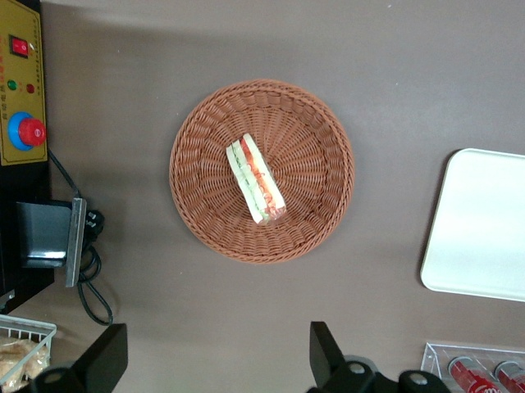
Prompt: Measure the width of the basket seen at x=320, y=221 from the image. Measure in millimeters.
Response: 294mm

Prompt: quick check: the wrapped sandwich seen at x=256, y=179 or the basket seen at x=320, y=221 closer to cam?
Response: the wrapped sandwich

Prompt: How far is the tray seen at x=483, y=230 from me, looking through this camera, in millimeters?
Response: 572mm

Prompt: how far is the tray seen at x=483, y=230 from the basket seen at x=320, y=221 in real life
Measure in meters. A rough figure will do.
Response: 0.30m

